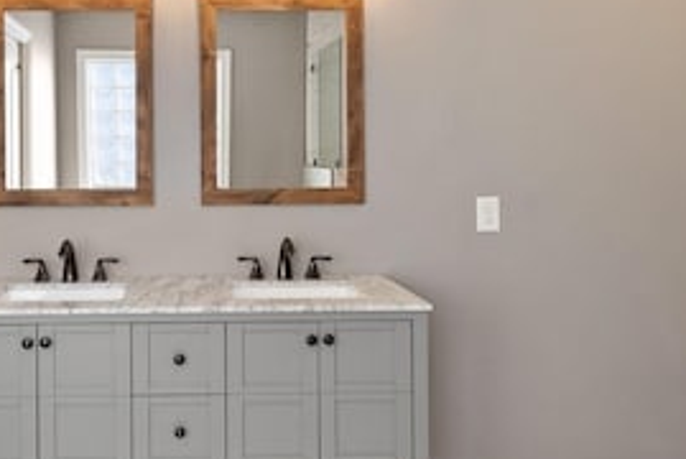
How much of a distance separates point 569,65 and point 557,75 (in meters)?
0.06

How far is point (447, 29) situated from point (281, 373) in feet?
4.58

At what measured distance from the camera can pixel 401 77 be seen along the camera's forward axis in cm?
334

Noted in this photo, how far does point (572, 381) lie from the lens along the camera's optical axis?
3546mm

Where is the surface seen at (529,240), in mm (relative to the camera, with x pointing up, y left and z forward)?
(-31, -646, 3474)

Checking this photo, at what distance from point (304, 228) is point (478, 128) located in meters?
0.71

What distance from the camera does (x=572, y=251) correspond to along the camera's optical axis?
3.50 metres

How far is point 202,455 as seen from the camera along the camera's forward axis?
273 centimetres

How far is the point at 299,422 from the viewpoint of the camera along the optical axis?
2770mm

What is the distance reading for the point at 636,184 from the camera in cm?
351

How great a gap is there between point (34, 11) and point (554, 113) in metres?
1.89

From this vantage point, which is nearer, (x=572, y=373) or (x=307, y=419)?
(x=307, y=419)

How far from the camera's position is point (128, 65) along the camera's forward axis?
316 centimetres

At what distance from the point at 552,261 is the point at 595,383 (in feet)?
1.53

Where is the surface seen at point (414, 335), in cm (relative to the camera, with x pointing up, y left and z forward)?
(-30, -19, 280)

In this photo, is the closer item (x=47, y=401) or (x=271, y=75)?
(x=47, y=401)

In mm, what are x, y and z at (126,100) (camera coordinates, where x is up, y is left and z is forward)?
(455, 767, 3172)

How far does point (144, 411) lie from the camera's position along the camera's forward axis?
2.68 meters

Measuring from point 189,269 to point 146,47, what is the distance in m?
0.80

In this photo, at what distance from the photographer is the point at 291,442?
2772 millimetres

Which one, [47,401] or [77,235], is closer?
[47,401]
